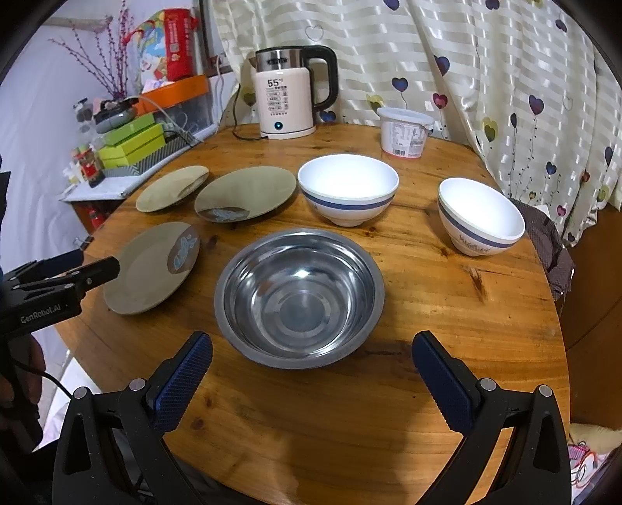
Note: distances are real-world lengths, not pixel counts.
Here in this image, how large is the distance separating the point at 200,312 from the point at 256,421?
117mm

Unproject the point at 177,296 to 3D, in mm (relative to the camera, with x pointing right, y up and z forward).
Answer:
(-141, -35, 225)

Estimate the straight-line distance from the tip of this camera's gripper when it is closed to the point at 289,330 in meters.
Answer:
0.068

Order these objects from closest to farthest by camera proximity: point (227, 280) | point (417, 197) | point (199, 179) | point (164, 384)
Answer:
1. point (164, 384)
2. point (227, 280)
3. point (417, 197)
4. point (199, 179)

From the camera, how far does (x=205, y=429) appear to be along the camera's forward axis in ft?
0.449

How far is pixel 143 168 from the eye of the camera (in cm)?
49.8

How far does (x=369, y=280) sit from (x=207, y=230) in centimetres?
22.4

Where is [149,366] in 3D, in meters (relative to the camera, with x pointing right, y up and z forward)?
(-0.151, -0.097, 0.171)

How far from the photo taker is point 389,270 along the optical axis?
23.3 cm

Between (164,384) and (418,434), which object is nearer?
(164,384)

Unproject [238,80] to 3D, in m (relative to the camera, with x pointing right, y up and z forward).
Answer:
(-0.211, 0.533, 0.521)

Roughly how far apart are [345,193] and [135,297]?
28.8 cm

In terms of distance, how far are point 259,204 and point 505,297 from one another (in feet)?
1.062

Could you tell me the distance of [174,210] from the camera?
0.340m

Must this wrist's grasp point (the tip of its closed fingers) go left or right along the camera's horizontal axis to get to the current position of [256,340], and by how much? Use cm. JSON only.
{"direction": "left", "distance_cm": 4.2}

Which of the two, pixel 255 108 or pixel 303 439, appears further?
pixel 255 108

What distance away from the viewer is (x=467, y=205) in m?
0.242

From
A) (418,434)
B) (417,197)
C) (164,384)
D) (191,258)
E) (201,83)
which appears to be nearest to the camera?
(164,384)

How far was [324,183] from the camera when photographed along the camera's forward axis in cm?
28.2

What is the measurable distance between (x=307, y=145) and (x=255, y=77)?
0.745 ft

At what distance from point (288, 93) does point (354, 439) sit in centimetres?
59.7

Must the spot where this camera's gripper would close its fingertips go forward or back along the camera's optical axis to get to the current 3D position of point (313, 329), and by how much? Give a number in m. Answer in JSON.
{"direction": "forward", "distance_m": 0.063}

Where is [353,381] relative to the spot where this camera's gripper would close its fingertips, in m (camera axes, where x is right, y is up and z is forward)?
(0.032, -0.052, 0.033)

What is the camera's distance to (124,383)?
0.156 metres

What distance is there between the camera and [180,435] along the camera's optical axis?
13.1 cm

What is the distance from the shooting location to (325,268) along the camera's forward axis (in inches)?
8.61
